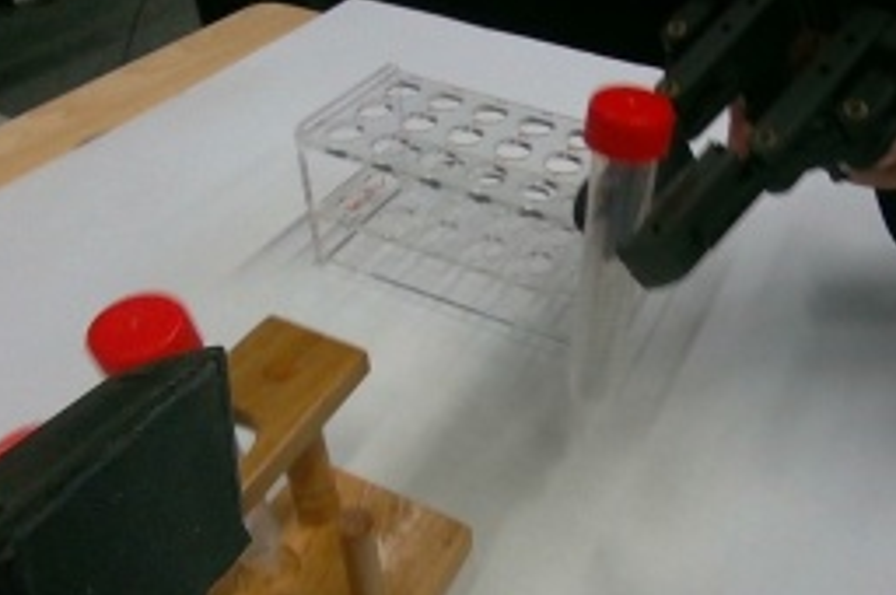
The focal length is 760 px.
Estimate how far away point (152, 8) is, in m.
2.063
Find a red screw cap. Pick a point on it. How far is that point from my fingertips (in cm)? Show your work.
Where the fingertips would meet: pixel (593, 401), depth: about 11.4 cm
Red screw cap: pixel (628, 120), depth: about 17.9 cm
Forward = object depth - fingertip depth = 17.9 - 11.4 = 6.5 cm
Right of the fingertips: about 1.4 cm
Down from the fingertips: about -6.2 cm
Distance = sqrt(forward^2 + right^2 + down^2) = sqrt(6.5^2 + 1.4^2 + (-6.2)^2) = 9.1 cm
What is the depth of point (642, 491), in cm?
29.3
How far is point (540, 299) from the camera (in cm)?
36.4
